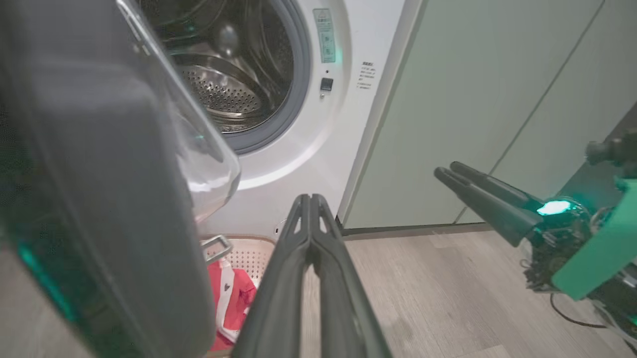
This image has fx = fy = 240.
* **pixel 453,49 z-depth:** 45.6 cm
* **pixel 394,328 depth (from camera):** 60.6 cm
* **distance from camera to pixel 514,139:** 65.9 cm
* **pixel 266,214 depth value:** 62.1 cm
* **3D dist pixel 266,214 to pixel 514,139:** 69.9 cm
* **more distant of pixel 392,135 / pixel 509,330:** pixel 509,330
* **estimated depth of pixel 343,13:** 38.7 cm
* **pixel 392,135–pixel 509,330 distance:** 64.8 cm
